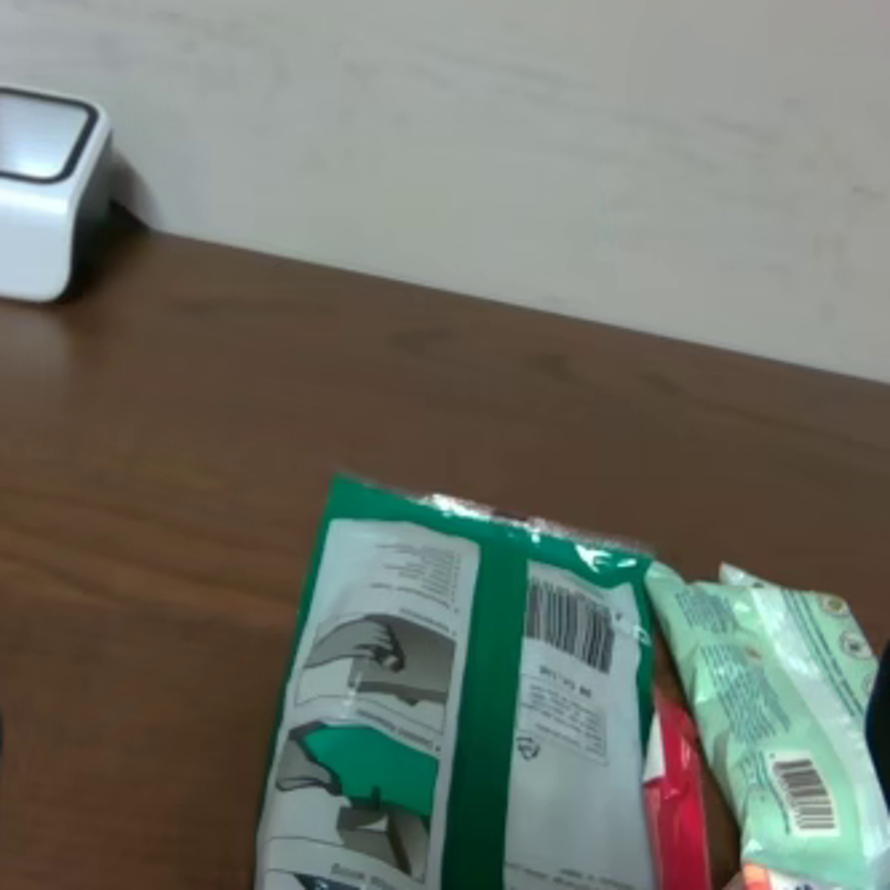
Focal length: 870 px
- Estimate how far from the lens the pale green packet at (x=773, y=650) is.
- 32.7 centimeters
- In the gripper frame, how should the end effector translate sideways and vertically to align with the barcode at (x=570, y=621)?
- 5.7 centimeters right, 13.9 centimeters down
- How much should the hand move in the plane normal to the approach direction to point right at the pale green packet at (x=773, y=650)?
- 13.4 centimeters right, 14.9 centimeters down
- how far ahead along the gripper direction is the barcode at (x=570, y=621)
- 19.3 centimeters
